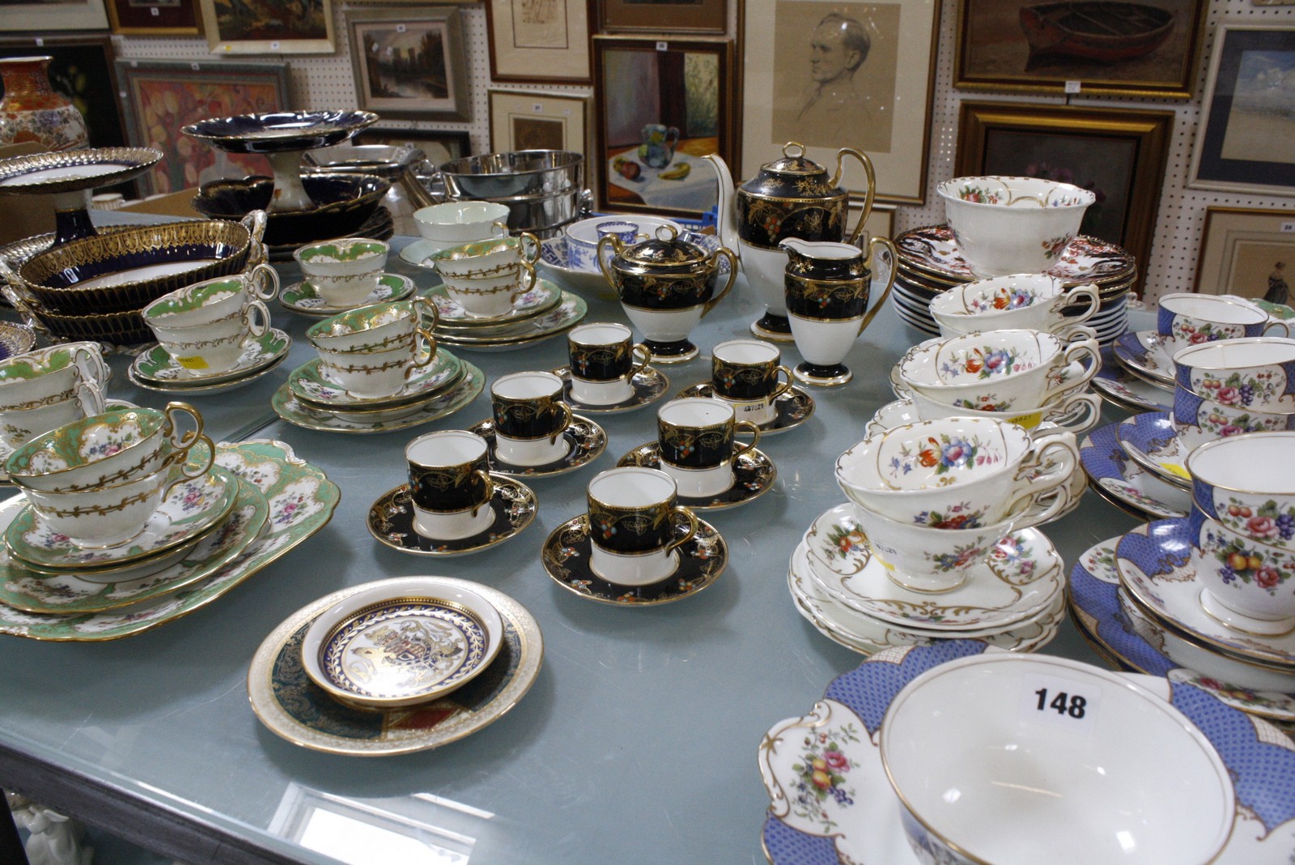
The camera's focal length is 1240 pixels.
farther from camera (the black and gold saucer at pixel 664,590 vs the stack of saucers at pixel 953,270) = stack of saucers
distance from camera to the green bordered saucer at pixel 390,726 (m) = 0.746
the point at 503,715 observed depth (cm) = 74.9
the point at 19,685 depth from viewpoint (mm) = 813
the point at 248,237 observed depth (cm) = 138.2
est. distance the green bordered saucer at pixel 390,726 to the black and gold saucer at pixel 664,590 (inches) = 8.3
